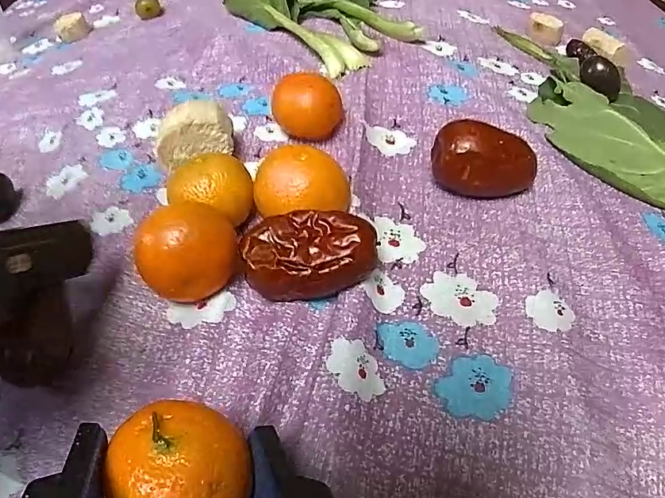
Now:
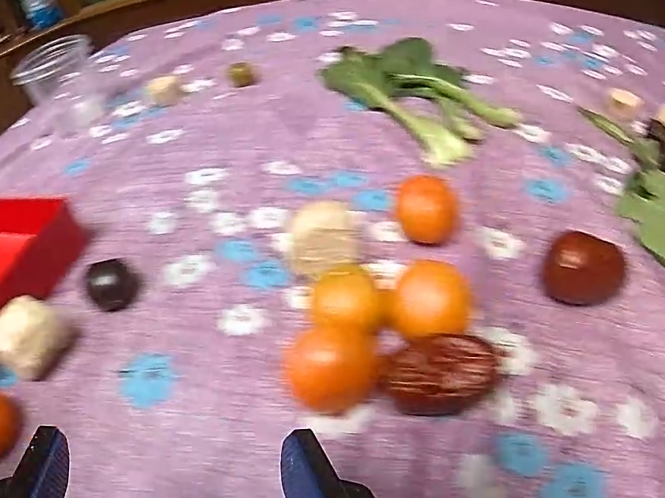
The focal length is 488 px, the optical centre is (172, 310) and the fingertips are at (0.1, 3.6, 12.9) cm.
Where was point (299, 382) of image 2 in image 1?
[147, 266]
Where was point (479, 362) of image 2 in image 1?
[345, 236]
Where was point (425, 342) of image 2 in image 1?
[284, 218]
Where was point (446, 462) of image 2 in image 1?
[316, 349]
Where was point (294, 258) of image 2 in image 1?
[163, 157]
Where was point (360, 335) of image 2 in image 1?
[220, 220]
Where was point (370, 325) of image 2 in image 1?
[237, 213]
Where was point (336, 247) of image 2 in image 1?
[203, 141]
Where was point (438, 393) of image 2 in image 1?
[297, 270]
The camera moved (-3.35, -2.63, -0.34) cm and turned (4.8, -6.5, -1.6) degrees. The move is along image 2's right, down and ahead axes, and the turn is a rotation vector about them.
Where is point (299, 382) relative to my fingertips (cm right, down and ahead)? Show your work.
Match in image 1: (147, 266)
Lens distortion: small
Corrected for the turn = (147, 266) rotated by (-4.8, 6.5, 1.6) degrees = (203, 307)
Shift in x = 203 - 299 = -96 px
Pixels from centre = 203 - 172 = 31 px
Depth = (focal length · move right - pixels from centre · move ahead) / shift = (488 · (-3.35) - 31 · (-0.34)) / (-96) = (-1634.8 - (-10.54)) / (-96) = -1624.26 / (-96) = 16.9 cm
Right of the camera = (x - centre x) · depth / focal length = (299 - 172) · 16.9 / 488 = 4.4 cm
Down from the camera = (y - centre y) · depth / focal length = (382 - 310) · 16.9 / 488 = 2.5 cm
From the fingertips = (right, down, depth) - fingertips = (4.4, 2.5, 16.9) - (0.1, 3.6, 12.9) = (4.3, -1.1, 4.0) cm
Between the fingers? no
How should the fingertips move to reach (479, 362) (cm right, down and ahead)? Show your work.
Match in image 1: (345, 236)
Lens distortion: too large to triangulate
Depth by eye ≈ 13.9 cm
Right of the camera ≈ 10.2 cm
Down from the camera ≈ 1.8 cm
From the fingertips = (right, down, depth) - fingertips = (10.2, 1.8, 13.9) - (0.1, 3.6, 12.9) = (10.1, -1.8, 1.0) cm
Between the fingers? no
